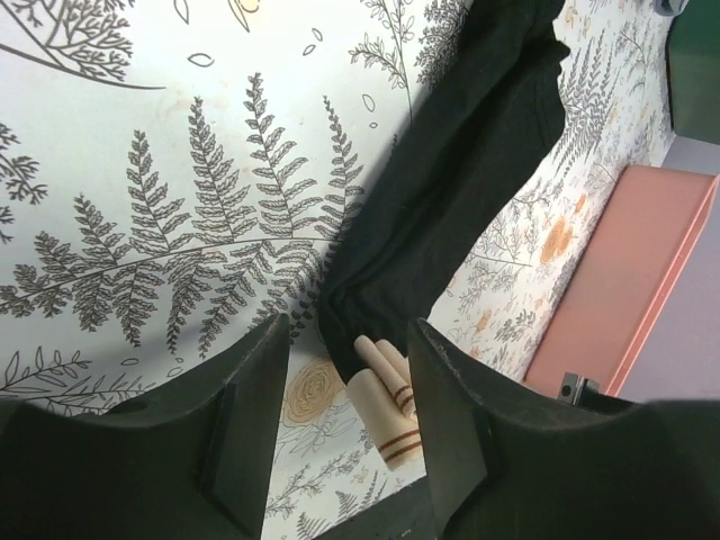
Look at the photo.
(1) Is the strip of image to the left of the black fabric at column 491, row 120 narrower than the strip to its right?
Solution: no
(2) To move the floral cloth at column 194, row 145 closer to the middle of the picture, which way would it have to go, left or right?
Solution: right
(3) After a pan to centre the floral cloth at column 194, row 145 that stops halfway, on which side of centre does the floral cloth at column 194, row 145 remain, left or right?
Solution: left
